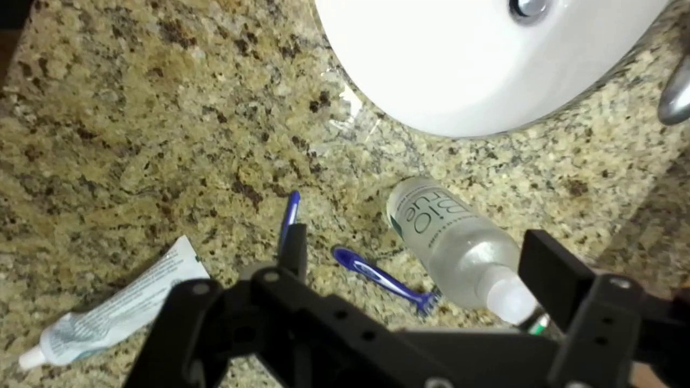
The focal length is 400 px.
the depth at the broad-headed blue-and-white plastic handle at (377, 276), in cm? Around 38.2 centimetres.
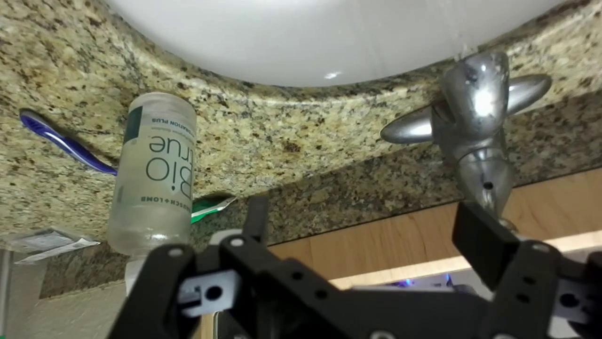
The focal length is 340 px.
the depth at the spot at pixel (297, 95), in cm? Around 33.4 centimetres.
